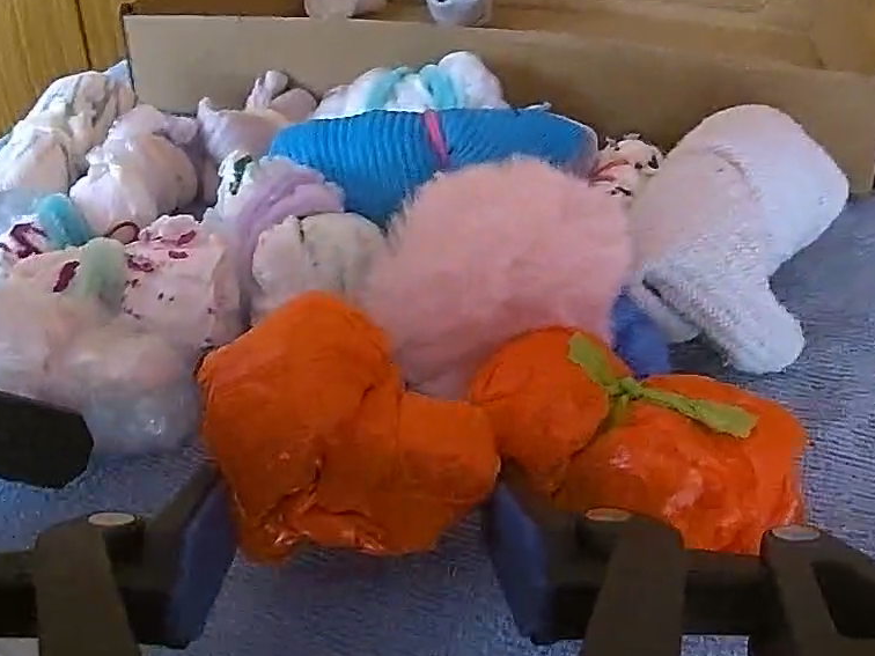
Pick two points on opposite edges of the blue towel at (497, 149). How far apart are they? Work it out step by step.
Real span ≈ 7.9 cm
Edge pixels: (324, 175), (592, 135)
Apparent span = sqrt((592 - 324)^2 + (175 - 135)^2) = 271 px
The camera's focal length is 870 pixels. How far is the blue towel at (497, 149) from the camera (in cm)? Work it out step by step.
Depth = focal length * real span / apparent span = 870 * 7.9 / 271 = 25.4 cm
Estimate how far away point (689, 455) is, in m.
0.119
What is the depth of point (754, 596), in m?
0.083
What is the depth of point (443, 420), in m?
0.121
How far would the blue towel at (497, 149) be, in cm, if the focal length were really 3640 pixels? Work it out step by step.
Depth = focal length * real span / apparent span = 3640 * 7.9 / 271 = 106.1 cm
